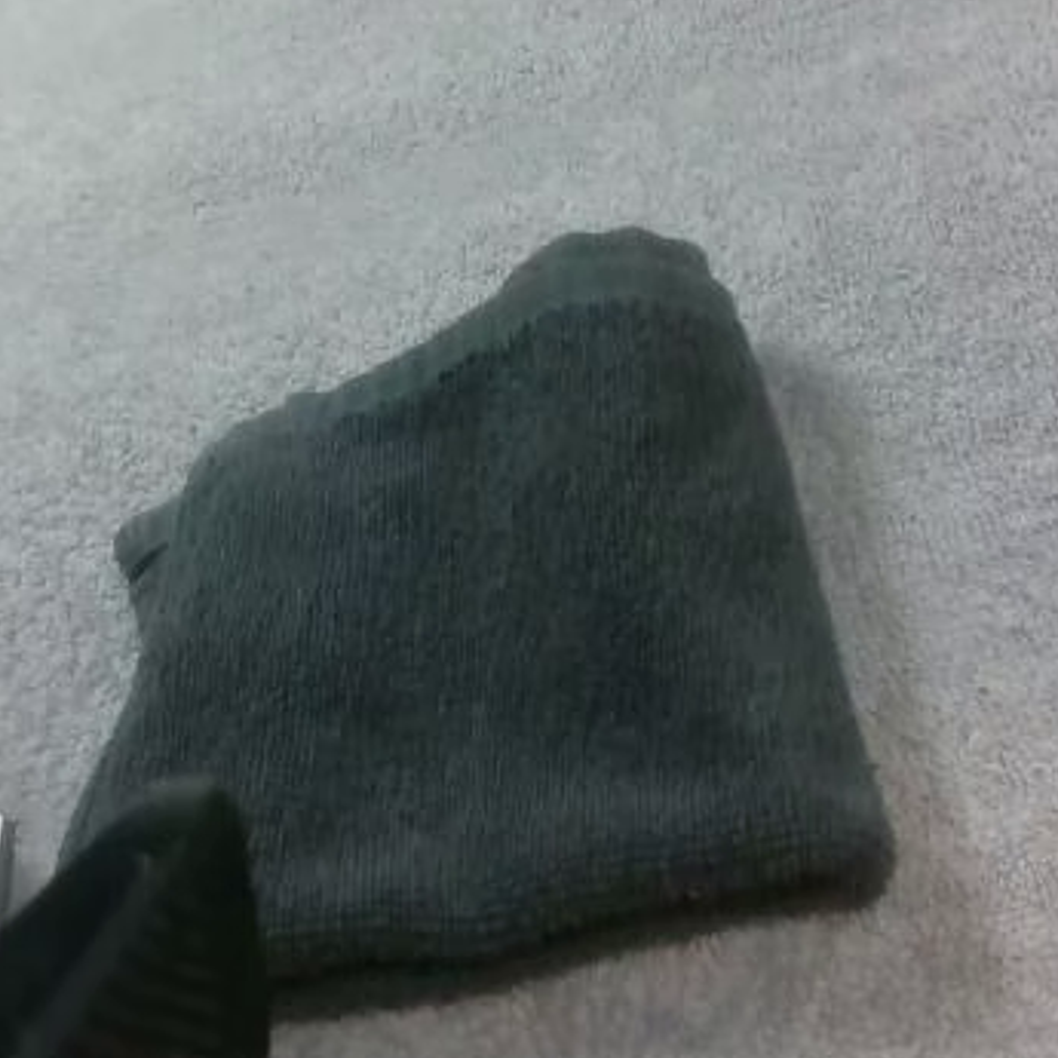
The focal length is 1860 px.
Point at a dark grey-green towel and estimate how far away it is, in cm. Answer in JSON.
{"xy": [486, 617], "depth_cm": 33.0}
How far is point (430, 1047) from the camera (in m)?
0.322
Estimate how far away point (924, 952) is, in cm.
31.1
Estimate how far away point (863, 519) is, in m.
0.374
